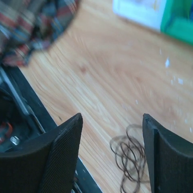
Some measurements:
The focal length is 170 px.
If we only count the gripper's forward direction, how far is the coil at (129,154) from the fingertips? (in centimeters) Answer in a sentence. The approach-axis offset between the TCP and the coil at (129,154) is 2.2 cm.
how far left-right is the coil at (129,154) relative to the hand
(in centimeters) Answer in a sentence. Compared with the fingertips, the coil at (129,154) sits off to the side by 2.2 cm right.
